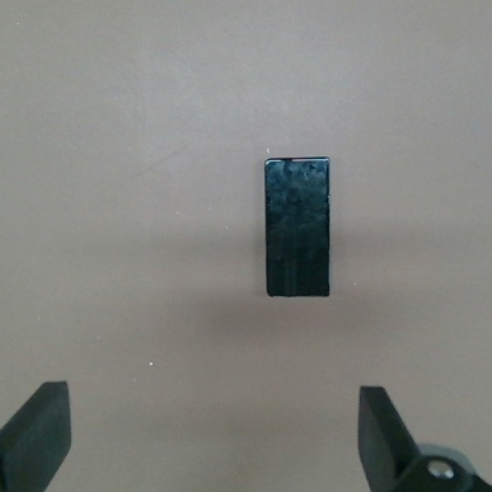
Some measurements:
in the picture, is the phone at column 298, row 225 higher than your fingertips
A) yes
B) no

A

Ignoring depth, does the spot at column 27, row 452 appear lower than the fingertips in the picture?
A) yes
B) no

A

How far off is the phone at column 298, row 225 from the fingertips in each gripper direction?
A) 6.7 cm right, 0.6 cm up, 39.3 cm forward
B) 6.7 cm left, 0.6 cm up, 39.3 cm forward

A

